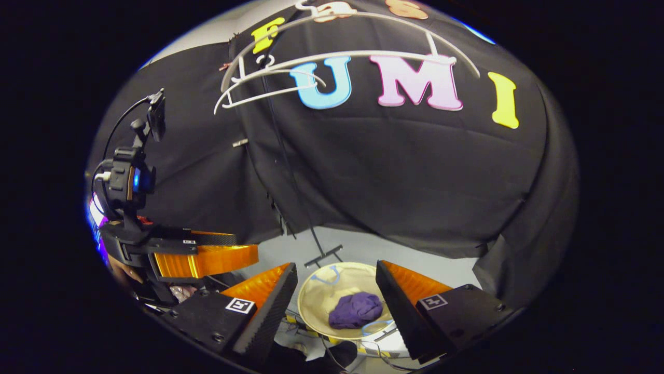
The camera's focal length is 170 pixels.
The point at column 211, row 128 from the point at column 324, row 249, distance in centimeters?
115.1 centimeters

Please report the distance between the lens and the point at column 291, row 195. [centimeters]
116.5 centimeters

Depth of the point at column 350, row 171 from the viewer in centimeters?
85.5 centimeters

